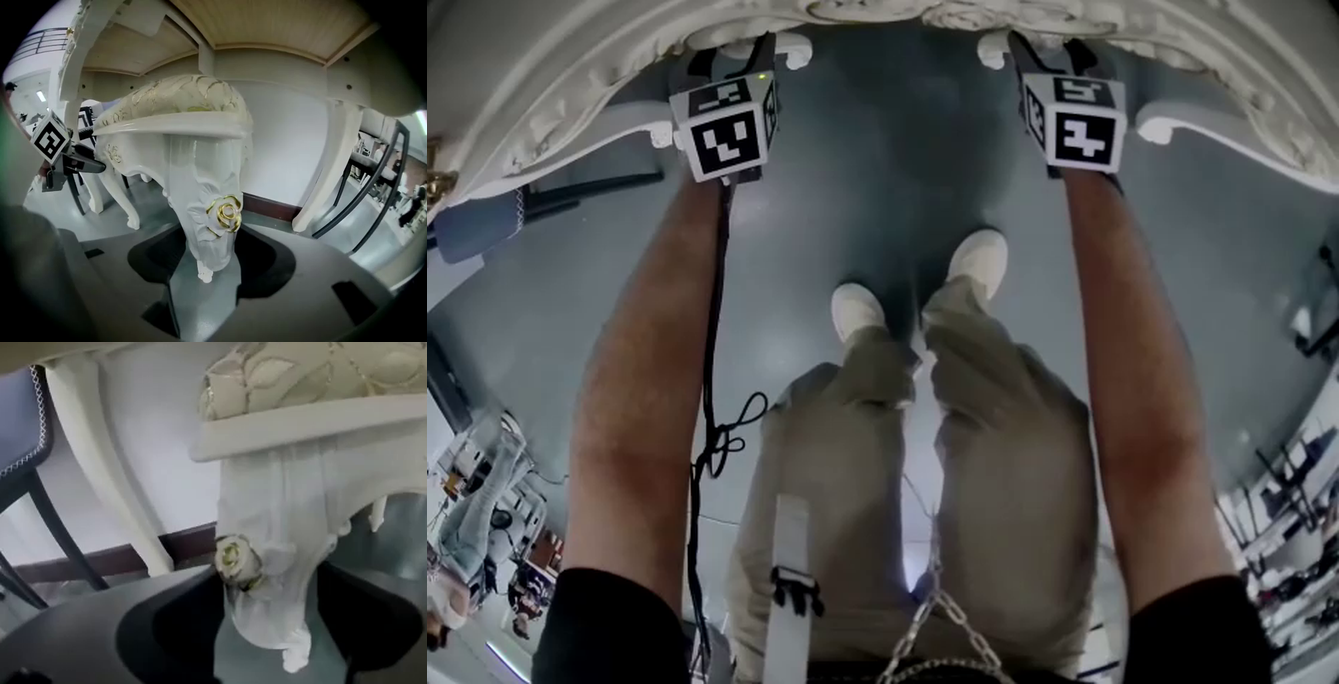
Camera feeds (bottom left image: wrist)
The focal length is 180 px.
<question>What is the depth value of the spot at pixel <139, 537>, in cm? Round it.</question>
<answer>50cm</answer>
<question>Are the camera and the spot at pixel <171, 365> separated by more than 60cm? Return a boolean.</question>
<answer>False</answer>
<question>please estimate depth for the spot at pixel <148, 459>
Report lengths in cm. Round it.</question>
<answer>45cm</answer>
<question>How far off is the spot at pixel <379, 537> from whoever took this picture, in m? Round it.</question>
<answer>0.38m</answer>
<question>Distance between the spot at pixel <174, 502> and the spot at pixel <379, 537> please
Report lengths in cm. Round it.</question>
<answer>59cm</answer>
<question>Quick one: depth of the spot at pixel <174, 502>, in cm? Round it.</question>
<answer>53cm</answer>
